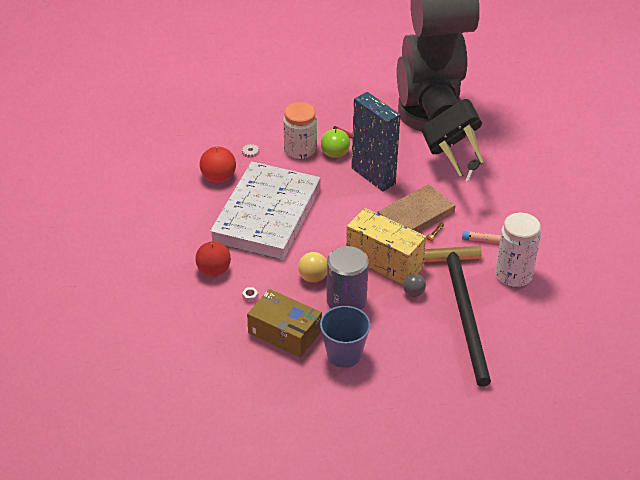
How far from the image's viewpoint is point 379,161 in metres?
2.34

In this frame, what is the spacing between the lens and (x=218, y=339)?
2094 millimetres

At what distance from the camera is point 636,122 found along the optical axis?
8.370 ft

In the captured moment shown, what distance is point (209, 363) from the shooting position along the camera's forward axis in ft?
6.74

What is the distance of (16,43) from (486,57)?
1099 mm

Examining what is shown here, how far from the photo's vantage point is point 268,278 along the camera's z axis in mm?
2204

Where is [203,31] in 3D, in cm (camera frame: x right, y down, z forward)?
(-27.7, -49.6, 279.1)

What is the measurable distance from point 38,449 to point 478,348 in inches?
30.10

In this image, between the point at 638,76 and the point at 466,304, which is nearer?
the point at 466,304

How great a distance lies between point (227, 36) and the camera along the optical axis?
277.7 cm

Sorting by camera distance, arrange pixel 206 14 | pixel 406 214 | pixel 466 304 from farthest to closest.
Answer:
1. pixel 206 14
2. pixel 406 214
3. pixel 466 304

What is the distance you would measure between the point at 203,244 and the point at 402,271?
37.4cm

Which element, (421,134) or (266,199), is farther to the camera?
(421,134)

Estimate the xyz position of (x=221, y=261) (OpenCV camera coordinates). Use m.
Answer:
(-0.182, 0.040, 2.170)

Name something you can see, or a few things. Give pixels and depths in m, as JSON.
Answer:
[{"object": "ball", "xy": [414, 285], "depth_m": 2.142}]

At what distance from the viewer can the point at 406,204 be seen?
232.3 cm

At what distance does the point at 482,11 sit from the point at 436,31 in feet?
1.94

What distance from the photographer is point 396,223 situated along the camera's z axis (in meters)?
2.19
